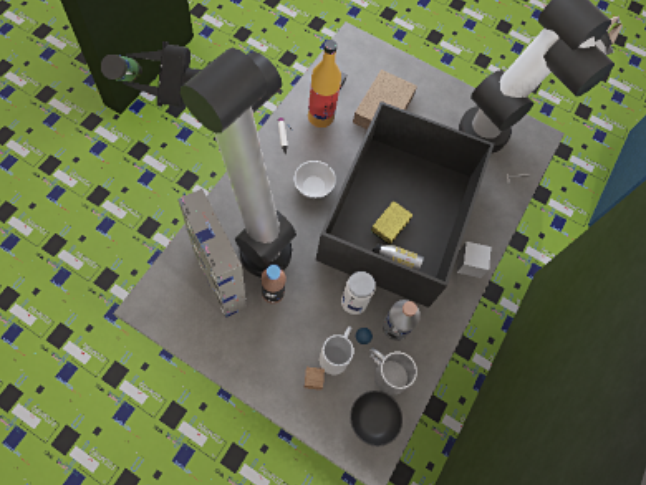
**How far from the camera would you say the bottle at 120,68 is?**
It's roughly 3.9 ft from the lens.

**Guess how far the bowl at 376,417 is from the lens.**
About 4.6 ft.

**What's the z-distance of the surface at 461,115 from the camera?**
Roughly 5.7 ft.

